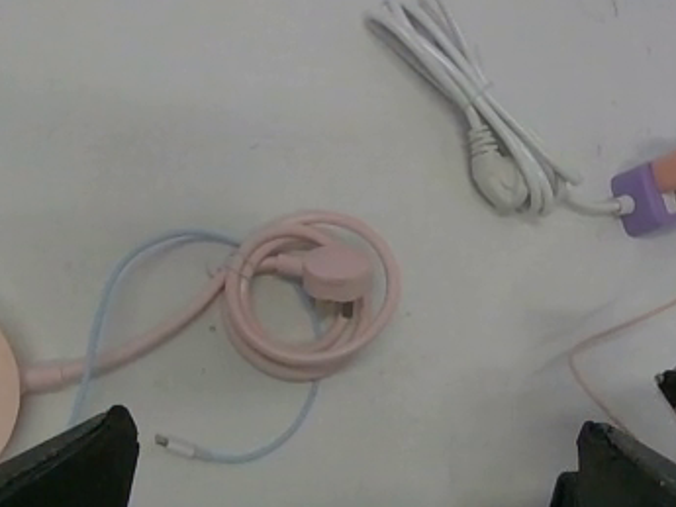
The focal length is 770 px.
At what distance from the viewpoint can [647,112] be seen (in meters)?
0.618

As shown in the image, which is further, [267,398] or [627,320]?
[627,320]

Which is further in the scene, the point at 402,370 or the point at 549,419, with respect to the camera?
the point at 549,419

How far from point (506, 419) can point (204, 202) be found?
232mm

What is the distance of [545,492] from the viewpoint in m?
0.483

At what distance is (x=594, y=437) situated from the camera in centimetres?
13.3

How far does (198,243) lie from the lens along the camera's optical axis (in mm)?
427

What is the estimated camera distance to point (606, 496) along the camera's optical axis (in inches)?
4.84

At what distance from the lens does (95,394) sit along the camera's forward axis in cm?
38.2

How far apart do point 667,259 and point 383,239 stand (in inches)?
10.09

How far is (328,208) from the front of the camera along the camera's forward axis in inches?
18.36

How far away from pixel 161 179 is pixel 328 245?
9.7cm

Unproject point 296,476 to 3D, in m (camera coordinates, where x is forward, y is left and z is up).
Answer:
(0.415, 0.023, -0.123)

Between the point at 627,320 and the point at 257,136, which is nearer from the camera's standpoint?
the point at 257,136

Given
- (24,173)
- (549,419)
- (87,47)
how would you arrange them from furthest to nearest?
(549,419), (87,47), (24,173)

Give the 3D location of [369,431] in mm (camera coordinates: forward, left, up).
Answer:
(440, -18, -104)

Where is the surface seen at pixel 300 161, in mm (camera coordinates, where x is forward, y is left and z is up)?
(467, 21, 53)

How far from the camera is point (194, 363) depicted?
40.8 centimetres

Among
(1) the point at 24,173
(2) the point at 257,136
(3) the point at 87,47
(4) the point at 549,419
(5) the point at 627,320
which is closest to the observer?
(1) the point at 24,173

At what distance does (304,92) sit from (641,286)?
0.950 ft

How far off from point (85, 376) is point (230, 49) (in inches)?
8.15

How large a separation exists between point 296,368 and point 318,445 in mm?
45

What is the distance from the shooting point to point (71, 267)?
0.394 meters
